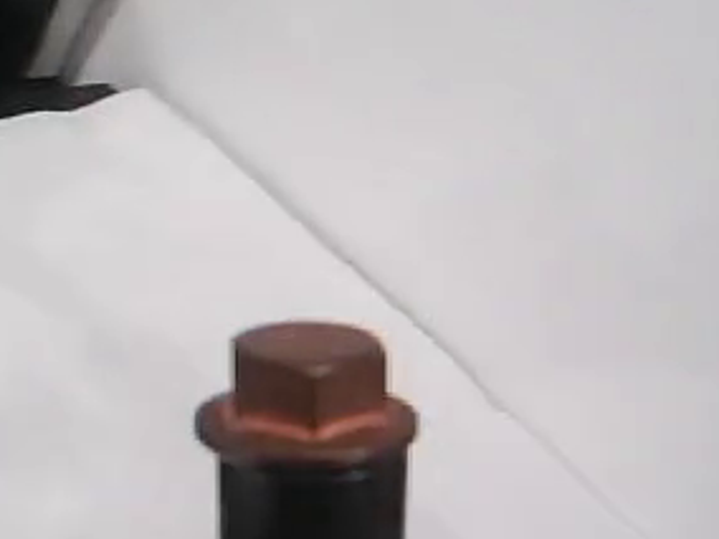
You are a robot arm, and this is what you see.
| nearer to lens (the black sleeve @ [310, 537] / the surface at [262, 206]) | the black sleeve @ [310, 537] |
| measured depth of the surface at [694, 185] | 692 mm |
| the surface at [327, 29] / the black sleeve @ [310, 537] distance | 676 mm |
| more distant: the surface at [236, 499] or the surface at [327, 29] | the surface at [327, 29] |
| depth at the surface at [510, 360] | 759 mm |
